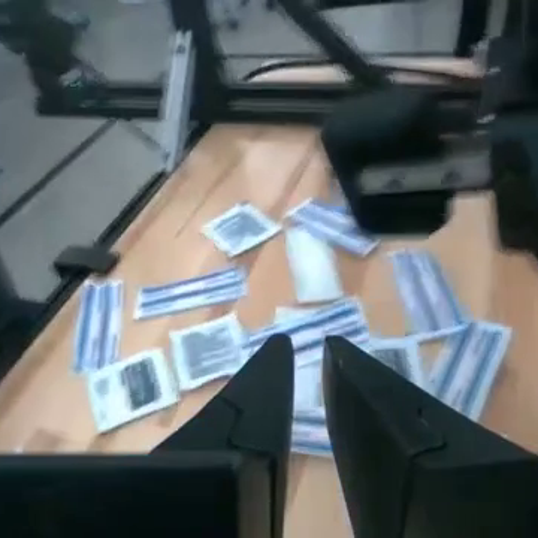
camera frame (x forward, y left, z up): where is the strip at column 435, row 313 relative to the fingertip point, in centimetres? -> (23.3, -11.3, -1.2)
